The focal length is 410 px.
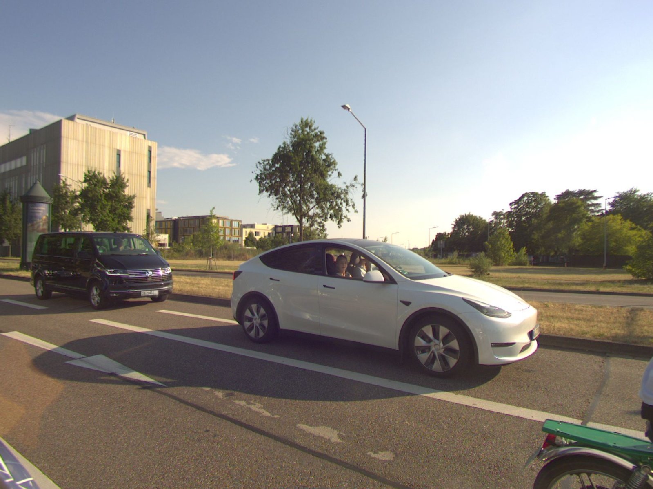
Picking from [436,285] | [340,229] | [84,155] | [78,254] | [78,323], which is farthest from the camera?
[84,155]

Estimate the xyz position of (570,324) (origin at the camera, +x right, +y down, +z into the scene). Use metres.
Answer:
(4.30, 1.37, 7.31)

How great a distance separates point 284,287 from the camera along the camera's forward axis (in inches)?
235

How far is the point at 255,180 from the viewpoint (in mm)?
30166

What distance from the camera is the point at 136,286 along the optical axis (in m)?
9.84

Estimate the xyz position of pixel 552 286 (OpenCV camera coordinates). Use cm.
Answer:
(1144, 206, 2101)

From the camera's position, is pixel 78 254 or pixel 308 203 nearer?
pixel 78 254

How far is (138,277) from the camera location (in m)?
9.92

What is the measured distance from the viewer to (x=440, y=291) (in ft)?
15.4

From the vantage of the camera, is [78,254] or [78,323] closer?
[78,323]

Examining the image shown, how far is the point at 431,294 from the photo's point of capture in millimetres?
4739

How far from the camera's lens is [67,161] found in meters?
69.6

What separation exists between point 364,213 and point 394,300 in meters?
21.4

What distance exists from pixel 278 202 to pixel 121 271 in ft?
69.3

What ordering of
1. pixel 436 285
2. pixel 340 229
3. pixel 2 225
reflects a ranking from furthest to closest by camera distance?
pixel 2 225 > pixel 340 229 > pixel 436 285

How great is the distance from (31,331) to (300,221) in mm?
22081

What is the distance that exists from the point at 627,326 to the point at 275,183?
23693mm

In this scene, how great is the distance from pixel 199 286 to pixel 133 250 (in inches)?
146

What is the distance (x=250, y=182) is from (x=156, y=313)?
64.9 feet

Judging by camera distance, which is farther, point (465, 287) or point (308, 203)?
point (308, 203)

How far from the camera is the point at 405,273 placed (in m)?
5.05

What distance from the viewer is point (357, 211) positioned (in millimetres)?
29135

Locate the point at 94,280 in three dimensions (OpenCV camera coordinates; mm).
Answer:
(-5847, 873, 10081)
